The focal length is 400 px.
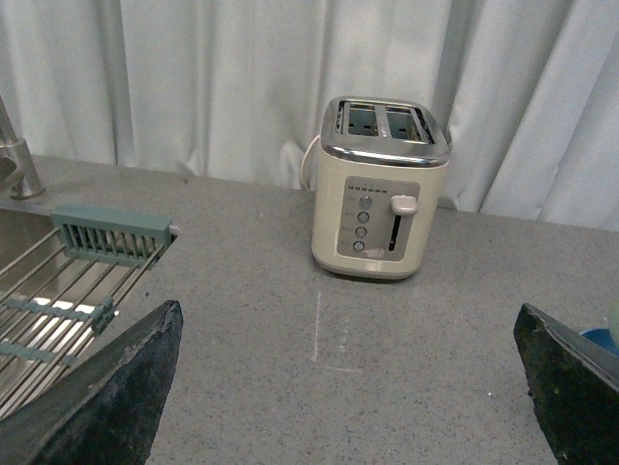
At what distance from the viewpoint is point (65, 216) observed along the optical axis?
25.45 inches

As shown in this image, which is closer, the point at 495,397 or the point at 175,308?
the point at 175,308

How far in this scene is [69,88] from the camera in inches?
28.99

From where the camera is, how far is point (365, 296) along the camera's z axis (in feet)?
1.691

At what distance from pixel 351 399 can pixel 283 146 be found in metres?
0.492

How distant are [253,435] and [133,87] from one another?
614 millimetres

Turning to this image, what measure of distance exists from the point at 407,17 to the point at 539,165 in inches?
12.28

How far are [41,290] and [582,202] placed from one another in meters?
0.877

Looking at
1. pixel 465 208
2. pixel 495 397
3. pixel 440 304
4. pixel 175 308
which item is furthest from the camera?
pixel 465 208

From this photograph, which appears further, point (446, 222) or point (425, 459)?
point (446, 222)

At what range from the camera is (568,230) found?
0.691 metres

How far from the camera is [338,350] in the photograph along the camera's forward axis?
0.437m

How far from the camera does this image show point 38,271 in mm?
621

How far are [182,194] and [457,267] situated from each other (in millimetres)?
484

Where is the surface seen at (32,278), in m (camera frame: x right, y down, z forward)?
(-0.433, 0.072, 0.619)

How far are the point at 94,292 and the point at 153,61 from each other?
0.392 m

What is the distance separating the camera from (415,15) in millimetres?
584

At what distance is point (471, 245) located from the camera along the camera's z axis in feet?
2.091

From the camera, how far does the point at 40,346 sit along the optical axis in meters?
0.496

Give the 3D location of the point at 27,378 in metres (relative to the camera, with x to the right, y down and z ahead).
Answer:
(-0.330, 0.171, 0.460)

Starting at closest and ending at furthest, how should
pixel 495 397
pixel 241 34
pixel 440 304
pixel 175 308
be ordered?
pixel 175 308, pixel 495 397, pixel 440 304, pixel 241 34

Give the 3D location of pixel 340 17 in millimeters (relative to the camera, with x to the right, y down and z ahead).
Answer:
(47, -324, 611)

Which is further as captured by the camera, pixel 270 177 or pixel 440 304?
pixel 270 177
